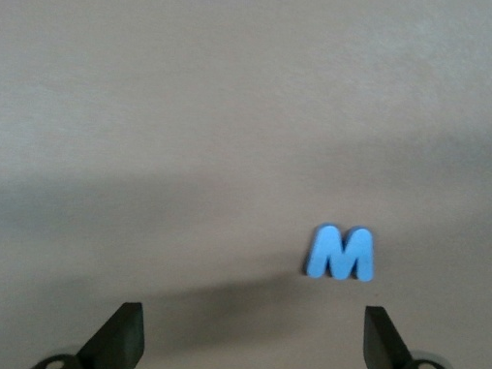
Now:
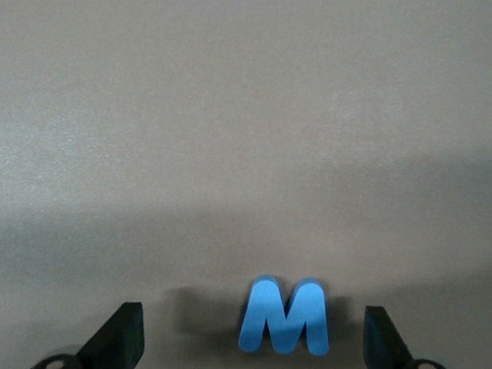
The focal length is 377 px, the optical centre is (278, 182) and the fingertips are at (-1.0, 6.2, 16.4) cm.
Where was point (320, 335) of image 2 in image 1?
[367, 267]
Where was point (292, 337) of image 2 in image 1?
[347, 268]
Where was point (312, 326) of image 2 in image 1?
[362, 260]
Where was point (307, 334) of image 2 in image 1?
[358, 266]
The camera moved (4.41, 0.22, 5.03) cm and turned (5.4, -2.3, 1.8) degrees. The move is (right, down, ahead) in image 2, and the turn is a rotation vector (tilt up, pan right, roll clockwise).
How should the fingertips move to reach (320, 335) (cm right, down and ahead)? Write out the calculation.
Same point in image 1: (367, 267)
Lens distortion: small
Corrected for the turn = (367, 267) rotated by (-5.4, 2.3, -1.8) degrees = (389, 303)
Parallax in x = 389 - 320 = 69 px
Pixels from centre = 389 - 278 = 111 px
Depth = (focal length * move right - pixels from centre * move ahead) / parallax = (377 * 4.41 - 111 * 5.03) / 69 = (1662.57 - 558.33) / 69 = 1104.24 / 69 = 16.0 cm
Right of the camera = (x - centre x) * depth / focal length = (320 - 278) * 16.0 / 377 = 1.8 cm
Down from the camera = (y - centre y) * depth / focal length = (335 - 182) * 16.0 / 377 = 6.5 cm
Offset = (right, down, depth) - fingertips = (1.8, 6.5, 16.0) - (-1.0, 6.2, 16.4) = (2.8, 0.3, -0.4) cm
Between the fingers? maybe
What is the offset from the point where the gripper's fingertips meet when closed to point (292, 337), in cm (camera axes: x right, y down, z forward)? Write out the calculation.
Same point in image 1: (347, 268)
Lens distortion: small
Corrected for the turn = (347, 268) rotated by (-5.4, 2.3, -1.8) degrees = (368, 305)
Parallax in x = 368 - 292 = 76 px
Pixels from centre = 368 - 278 = 90 px
Depth = (focal length * move right - pixels from centre * move ahead) / parallax = (377 * 4.41 - 90 * 5.03) / 76 = (1662.57 - 452.7) / 76 = 1209.87 / 76 = 15.9 cm
Right of the camera = (x - centre x) * depth / focal length = (292 - 278) * 15.9 / 377 = 0.6 cm
Down from the camera = (y - centre y) * depth / focal length = (337 - 182) * 15.9 / 377 = 6.5 cm
Offset = (right, down, depth) - fingertips = (0.6, 6.5, 15.9) - (-1.0, 6.2, 16.4) = (1.6, 0.3, -0.5) cm
Between the fingers? yes
